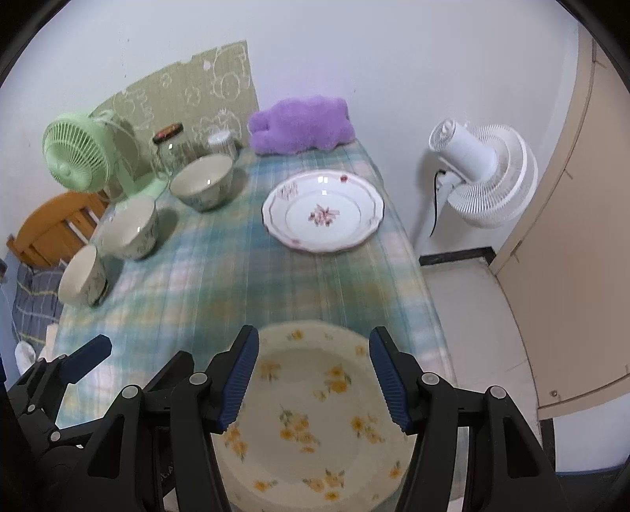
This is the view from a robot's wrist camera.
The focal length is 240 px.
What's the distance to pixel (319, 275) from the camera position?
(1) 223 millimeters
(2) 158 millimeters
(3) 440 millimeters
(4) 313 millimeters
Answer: (4)
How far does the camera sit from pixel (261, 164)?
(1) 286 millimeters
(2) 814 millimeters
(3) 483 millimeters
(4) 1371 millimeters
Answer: (3)
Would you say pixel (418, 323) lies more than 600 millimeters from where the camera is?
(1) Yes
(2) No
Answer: (2)
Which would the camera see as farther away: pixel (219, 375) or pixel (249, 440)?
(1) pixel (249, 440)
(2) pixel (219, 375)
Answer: (1)
